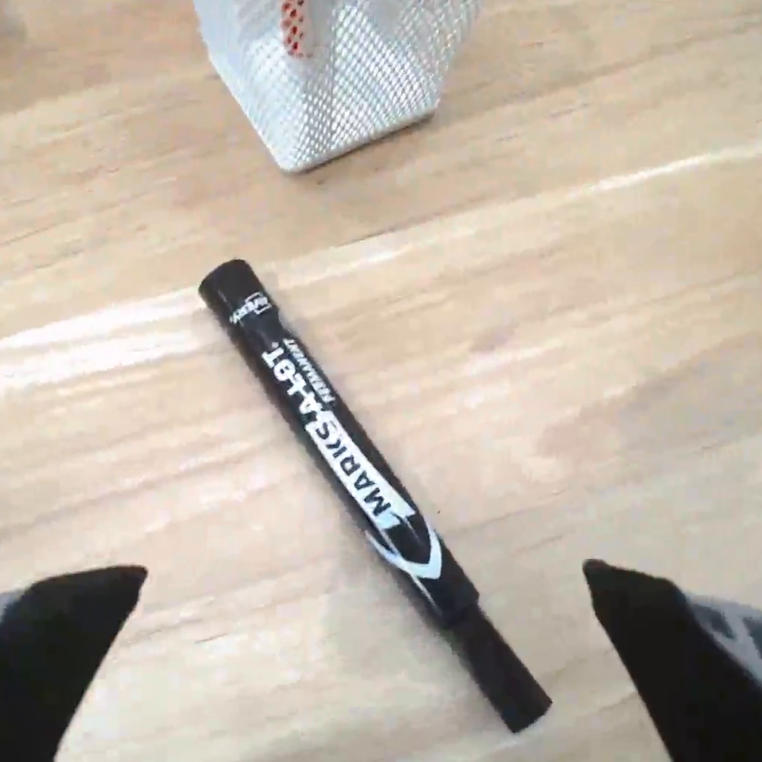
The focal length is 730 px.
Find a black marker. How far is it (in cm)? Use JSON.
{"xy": [353, 478], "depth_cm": 21.2}
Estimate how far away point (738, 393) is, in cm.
24.8
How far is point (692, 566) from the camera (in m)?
0.23
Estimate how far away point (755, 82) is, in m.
0.30
